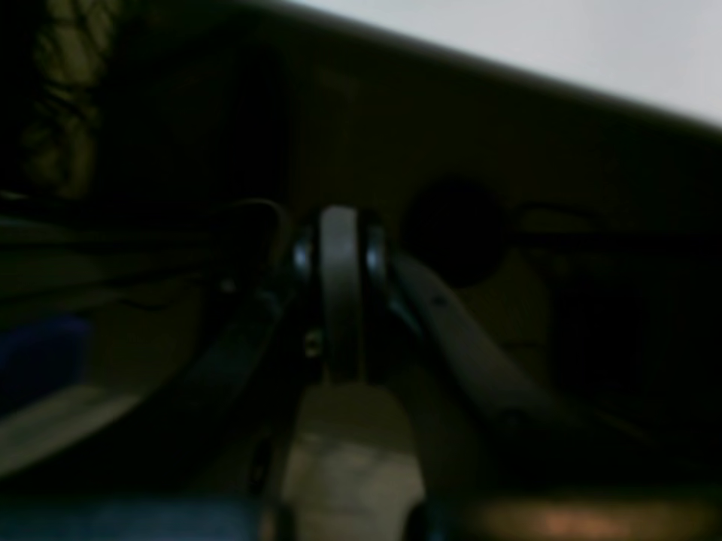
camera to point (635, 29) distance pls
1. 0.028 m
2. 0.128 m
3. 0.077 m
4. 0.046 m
2

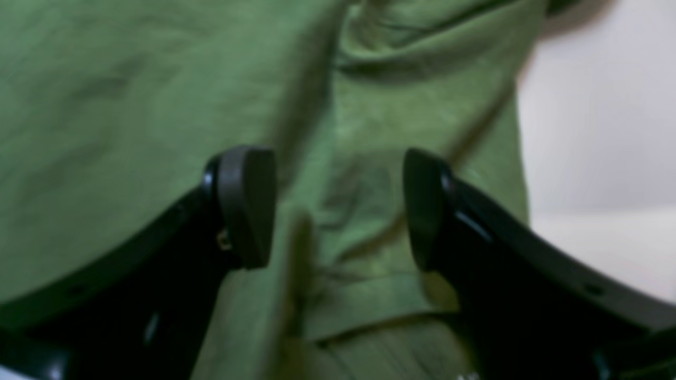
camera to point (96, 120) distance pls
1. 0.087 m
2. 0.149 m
2

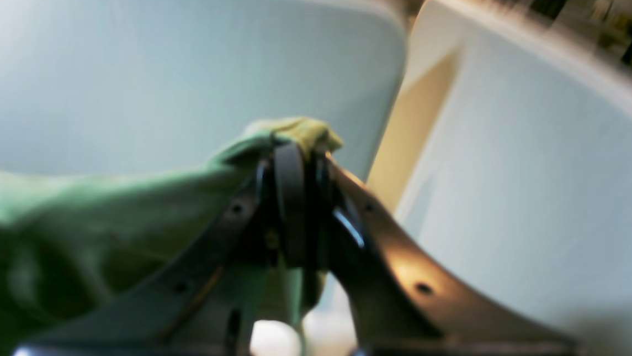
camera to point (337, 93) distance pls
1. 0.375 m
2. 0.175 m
1

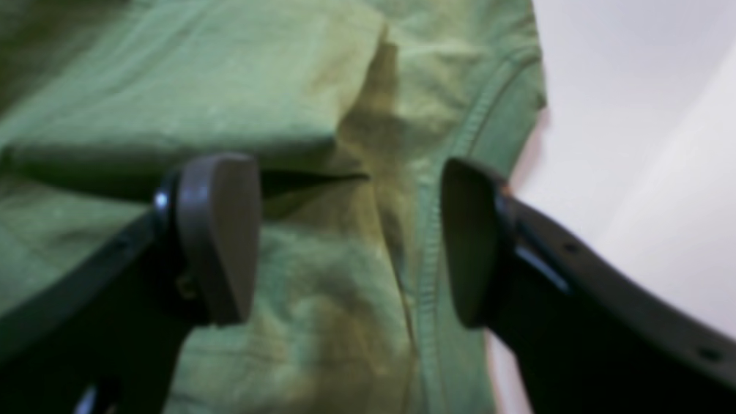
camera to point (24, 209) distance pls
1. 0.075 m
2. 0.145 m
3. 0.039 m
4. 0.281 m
2

